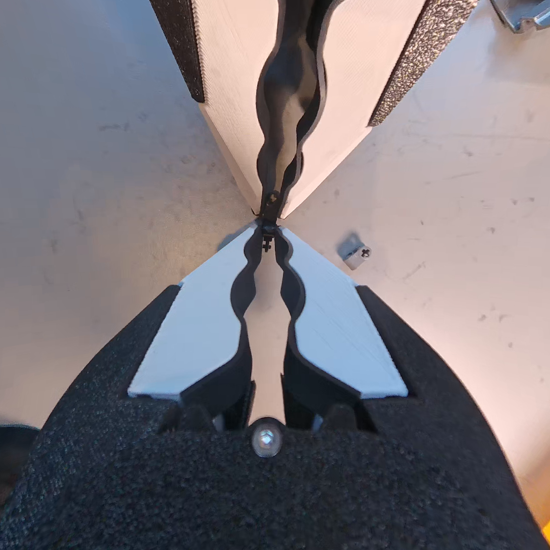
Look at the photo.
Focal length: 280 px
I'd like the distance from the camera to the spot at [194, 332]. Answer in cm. Approximately 7.8 cm.
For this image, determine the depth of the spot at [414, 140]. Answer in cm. Approximately 15.2 cm.
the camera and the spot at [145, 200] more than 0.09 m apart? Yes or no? Yes.
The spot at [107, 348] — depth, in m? Approximately 0.073 m.
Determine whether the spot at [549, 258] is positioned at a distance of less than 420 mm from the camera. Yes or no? Yes.
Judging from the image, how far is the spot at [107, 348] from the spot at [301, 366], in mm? Approximately 50 mm.
